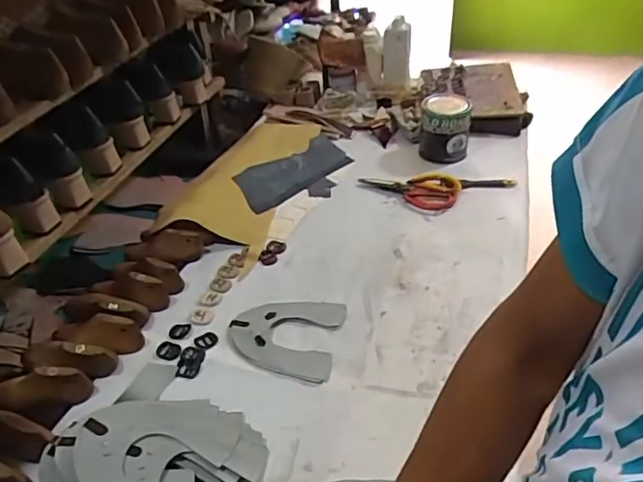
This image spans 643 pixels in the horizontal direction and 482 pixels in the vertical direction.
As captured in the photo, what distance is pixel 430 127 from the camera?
117.3 cm

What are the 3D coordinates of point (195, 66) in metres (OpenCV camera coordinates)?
(-0.303, -0.420, 1.298)

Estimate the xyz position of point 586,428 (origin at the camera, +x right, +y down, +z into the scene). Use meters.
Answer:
(0.135, 0.095, 0.274)

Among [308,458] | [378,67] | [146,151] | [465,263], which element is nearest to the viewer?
[308,458]

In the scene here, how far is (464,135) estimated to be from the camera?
47.25 inches

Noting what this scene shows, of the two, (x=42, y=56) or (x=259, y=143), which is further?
(x=259, y=143)

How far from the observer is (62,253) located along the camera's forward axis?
4.107 ft

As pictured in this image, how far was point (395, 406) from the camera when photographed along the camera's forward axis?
713 mm

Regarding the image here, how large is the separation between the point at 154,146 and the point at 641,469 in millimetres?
1104

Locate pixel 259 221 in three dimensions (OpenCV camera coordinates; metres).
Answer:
(-0.121, -0.039, 1.061)

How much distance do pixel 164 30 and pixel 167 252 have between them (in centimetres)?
49.4

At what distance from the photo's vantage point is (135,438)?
0.629 m

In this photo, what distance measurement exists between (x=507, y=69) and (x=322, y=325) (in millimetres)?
1060

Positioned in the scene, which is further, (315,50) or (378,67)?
(315,50)

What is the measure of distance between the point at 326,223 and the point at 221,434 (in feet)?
1.625

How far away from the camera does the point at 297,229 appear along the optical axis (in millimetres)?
1044

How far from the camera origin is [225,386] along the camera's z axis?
29.46 inches

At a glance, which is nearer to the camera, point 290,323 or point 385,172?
point 290,323

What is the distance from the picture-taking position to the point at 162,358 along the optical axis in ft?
2.618

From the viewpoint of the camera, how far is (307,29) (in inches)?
95.34

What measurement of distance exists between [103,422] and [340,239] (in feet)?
1.689

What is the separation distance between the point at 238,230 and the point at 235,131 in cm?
71.7

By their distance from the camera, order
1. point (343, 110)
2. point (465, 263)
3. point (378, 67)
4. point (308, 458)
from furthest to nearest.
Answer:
point (378, 67)
point (343, 110)
point (465, 263)
point (308, 458)
